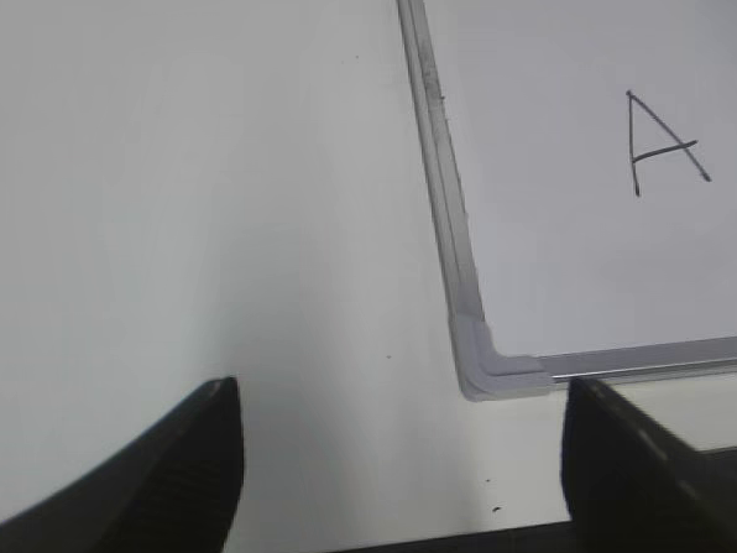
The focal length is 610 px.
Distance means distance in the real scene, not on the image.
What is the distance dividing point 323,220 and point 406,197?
0.058 metres

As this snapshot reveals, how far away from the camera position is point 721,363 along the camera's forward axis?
33.9 centimetres

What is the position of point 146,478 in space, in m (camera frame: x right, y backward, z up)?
(-0.030, -0.084, -0.027)

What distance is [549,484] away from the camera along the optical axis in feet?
1.055

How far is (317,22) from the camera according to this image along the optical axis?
0.482 meters

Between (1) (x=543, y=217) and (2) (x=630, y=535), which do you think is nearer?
(2) (x=630, y=535)

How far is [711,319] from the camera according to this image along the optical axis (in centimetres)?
34.9

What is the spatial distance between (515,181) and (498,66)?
0.101m

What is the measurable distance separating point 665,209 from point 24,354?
0.406m

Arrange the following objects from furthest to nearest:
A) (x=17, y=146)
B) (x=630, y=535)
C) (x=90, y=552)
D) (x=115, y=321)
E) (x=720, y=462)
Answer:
(x=17, y=146), (x=115, y=321), (x=720, y=462), (x=630, y=535), (x=90, y=552)

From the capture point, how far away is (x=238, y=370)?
1.189 ft

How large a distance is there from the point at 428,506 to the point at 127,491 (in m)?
0.265

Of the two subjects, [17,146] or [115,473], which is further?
[17,146]

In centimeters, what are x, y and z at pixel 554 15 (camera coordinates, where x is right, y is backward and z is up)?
(14.2, -46.1, 19.9)

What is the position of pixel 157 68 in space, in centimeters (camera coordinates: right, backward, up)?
(-16.3, -47.3, 16.1)

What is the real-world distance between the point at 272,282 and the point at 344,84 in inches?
6.55

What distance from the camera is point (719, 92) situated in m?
0.417

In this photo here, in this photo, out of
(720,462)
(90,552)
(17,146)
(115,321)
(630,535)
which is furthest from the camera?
(17,146)

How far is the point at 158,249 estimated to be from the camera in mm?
403

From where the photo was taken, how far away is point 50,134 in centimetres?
45.3

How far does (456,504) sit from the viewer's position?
12.63 inches

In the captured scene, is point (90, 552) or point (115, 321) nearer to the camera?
point (90, 552)

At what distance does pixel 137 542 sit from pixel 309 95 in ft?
1.340
